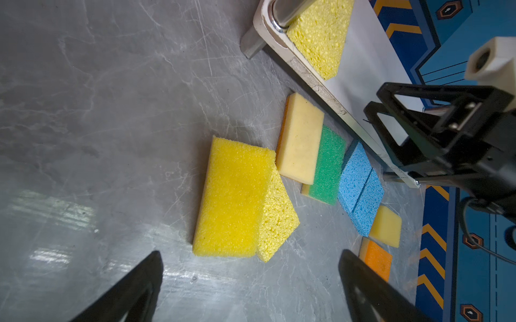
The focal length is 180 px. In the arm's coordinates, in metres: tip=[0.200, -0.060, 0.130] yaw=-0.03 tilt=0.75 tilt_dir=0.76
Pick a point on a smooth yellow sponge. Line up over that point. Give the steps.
Smooth yellow sponge: at (240, 163)
Where the gripper would land: (186, 211)
Offset right in the picture: about 0.044 m
Offset up in the picture: about 0.049 m
Picture right, in the arm's axes = (cos(yaw), sin(yaw)) = (cos(-0.03), sin(-0.03)) = (1.000, -0.030)
Picture up, in the arm's axes = (-sin(yaw), cos(yaw)) = (0.030, 1.000)
Move = offset right * picture right + offset up * picture up = 0.044 * (1.000, -0.030) + 0.049 * (0.030, 1.000) = (0.045, 0.048) m
New position = tip + move = (0.200, -0.060) + (0.045, 0.048) = (0.245, -0.012) m
Distance to move = sqrt(0.045^2 + 0.048^2) = 0.066 m
Lined up to begin with (within 0.02 m)? 0.066 >= 0.02, so no
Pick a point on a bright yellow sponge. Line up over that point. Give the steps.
Bright yellow sponge: at (318, 31)
Where the gripper would land: (186, 211)
Offset right in the picture: about 0.114 m
Offset up in the picture: about 0.183 m
Picture right, in the arm's axes = (cos(yaw), sin(yaw)) = (cos(-0.03), sin(-0.03)) = (1.000, -0.030)
Picture up, in the arm's axes = (-sin(yaw), cos(yaw)) = (0.030, 1.000)
Move = offset right * picture right + offset up * picture up = 0.114 * (1.000, -0.030) + 0.183 * (0.030, 1.000) = (0.119, 0.180) m
New position = tip + move = (0.200, -0.060) + (0.119, 0.180) = (0.319, 0.120) m
Distance to move = sqrt(0.119^2 + 0.180^2) = 0.216 m
Lined up to begin with (within 0.02 m)? 0.216 >= 0.02, so no
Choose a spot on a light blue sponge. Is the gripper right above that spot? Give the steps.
Light blue sponge: at (357, 168)
Where the gripper would land: (186, 211)
Offset right in the picture: about 0.335 m
Offset up in the picture: about 0.041 m
Picture right, in the arm's axes = (cos(yaw), sin(yaw)) = (cos(-0.03), sin(-0.03)) = (1.000, -0.030)
Picture up, in the arm's axes = (-sin(yaw), cos(yaw)) = (0.030, 1.000)
Move = offset right * picture right + offset up * picture up = 0.335 * (1.000, -0.030) + 0.041 * (0.030, 1.000) = (0.336, 0.031) m
New position = tip + move = (0.200, -0.060) + (0.336, 0.031) = (0.536, -0.029) m
Distance to move = sqrt(0.336^2 + 0.031^2) = 0.337 m
Lined up (within 0.02 m)? 0.337 >= 0.02, so no
